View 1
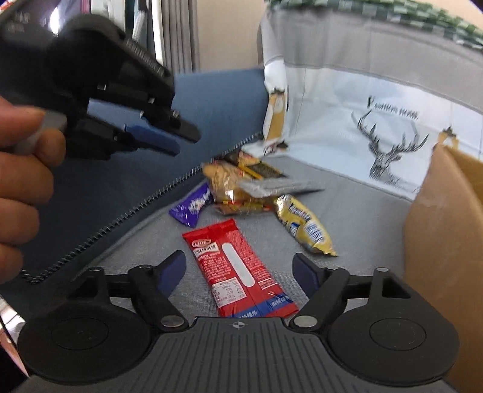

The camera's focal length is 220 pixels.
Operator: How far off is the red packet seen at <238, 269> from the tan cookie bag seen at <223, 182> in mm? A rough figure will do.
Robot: approx. 120 millimeters
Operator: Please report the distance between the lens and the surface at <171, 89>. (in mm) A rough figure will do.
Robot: approx. 125 millimeters
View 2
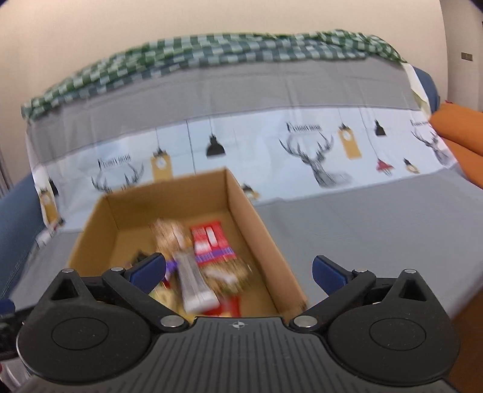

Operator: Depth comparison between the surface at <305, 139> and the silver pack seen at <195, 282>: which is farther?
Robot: the surface at <305, 139>
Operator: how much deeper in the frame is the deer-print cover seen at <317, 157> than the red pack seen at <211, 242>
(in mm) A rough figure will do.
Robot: approx. 282 millimeters
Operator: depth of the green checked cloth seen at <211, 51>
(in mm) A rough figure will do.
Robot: approx. 591 millimeters
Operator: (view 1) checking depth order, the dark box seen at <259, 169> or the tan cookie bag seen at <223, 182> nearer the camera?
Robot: the tan cookie bag
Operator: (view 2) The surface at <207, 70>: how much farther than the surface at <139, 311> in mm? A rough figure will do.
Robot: approx. 555 millimeters
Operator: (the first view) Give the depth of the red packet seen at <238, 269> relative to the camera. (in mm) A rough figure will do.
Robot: approx. 218 millimeters
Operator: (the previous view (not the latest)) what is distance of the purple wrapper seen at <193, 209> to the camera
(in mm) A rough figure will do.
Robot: approx. 281 millimeters
